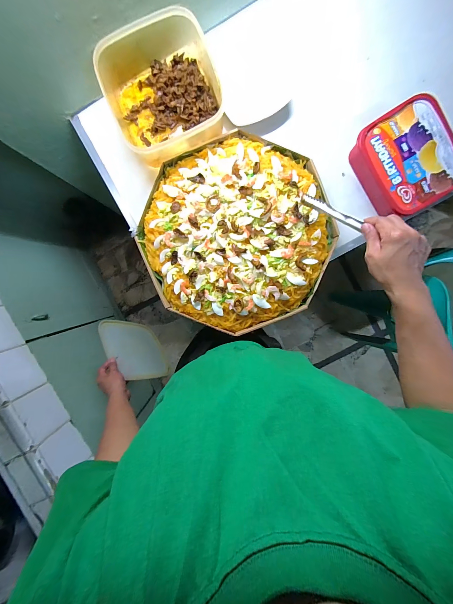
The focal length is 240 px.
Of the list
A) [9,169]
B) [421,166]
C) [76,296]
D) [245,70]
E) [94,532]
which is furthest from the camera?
[76,296]

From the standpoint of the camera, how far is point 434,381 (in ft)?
1.07

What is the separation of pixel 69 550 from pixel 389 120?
761 mm

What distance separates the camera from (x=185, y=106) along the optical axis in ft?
1.71

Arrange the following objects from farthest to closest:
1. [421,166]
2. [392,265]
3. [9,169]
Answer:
[9,169], [421,166], [392,265]

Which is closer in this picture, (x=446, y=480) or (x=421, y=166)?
(x=446, y=480)

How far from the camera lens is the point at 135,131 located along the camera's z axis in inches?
21.44

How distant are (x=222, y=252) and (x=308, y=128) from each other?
0.48 m

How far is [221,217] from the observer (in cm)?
51.7

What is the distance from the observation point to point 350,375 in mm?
1350

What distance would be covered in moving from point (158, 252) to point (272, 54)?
54.9cm

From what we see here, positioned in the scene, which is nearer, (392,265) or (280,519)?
(280,519)

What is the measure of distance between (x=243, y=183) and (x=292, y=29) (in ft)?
1.28

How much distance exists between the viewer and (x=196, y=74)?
19.85 inches

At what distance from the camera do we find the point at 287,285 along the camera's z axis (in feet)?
1.72

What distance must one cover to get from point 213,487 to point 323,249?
487 mm

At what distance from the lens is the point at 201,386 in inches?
10.67

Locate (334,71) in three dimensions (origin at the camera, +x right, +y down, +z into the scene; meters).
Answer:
(0.262, -0.559, 0.594)

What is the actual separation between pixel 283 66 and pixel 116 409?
34.89 inches

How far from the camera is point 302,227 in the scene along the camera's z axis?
20.22 inches

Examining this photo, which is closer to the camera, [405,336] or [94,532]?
[94,532]

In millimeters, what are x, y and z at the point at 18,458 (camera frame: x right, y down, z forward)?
(-467, 351, 549)

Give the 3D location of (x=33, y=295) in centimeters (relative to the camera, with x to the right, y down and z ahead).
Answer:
(-70.0, -2.4, 88.5)
